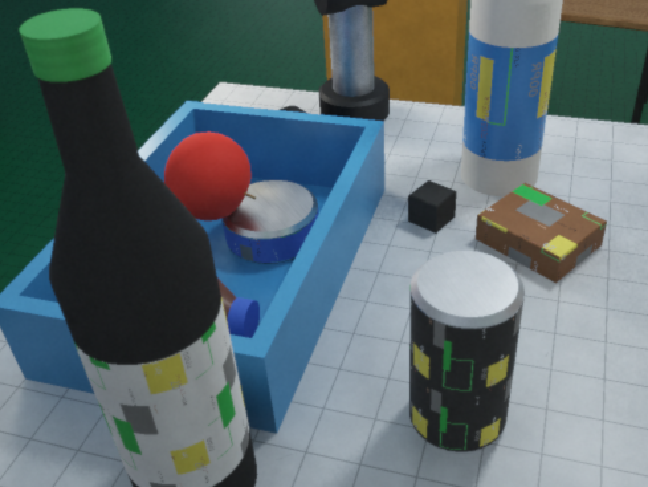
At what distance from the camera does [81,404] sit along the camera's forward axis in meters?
0.527

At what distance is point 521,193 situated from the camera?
64.5 centimetres

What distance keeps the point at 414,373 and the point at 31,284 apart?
0.276 m

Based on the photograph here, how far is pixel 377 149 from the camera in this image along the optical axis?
656 millimetres

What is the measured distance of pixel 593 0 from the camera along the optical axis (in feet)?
7.717

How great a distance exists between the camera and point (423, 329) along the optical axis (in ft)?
1.365

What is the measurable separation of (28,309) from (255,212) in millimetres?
205

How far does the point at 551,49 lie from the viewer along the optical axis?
0.612 meters

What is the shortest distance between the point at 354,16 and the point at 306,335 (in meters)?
0.368

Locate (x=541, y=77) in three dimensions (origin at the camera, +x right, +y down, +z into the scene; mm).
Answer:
(188, -143, 620)

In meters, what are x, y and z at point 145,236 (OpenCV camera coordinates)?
(-0.078, -0.003, 0.322)

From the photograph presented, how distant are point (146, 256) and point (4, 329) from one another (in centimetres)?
24.7

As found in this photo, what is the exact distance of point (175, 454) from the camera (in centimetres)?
39.2

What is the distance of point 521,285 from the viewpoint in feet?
1.364

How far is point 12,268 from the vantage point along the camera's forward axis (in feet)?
7.186

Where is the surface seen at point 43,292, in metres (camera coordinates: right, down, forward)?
(-0.202, 0.035, 0.534)
